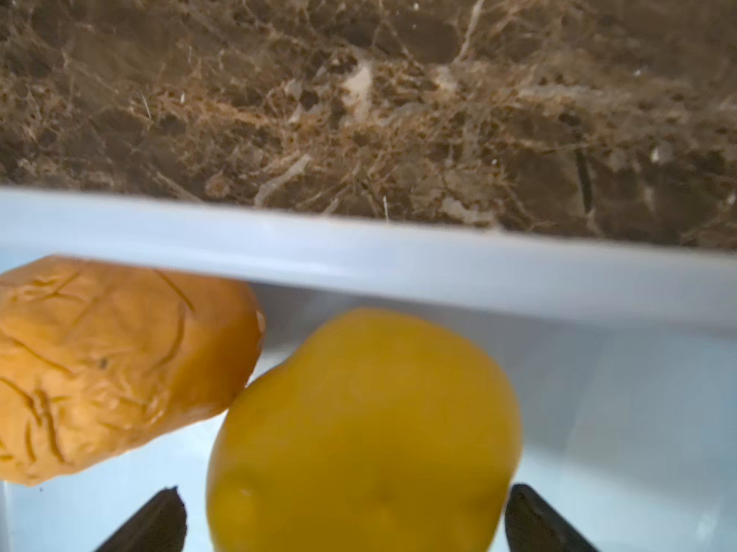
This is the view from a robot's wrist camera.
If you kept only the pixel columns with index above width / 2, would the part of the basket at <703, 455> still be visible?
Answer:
yes
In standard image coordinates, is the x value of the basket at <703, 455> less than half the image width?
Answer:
no
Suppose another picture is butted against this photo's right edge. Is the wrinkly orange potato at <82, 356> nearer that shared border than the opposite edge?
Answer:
no
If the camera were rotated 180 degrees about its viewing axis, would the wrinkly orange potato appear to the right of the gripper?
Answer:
yes
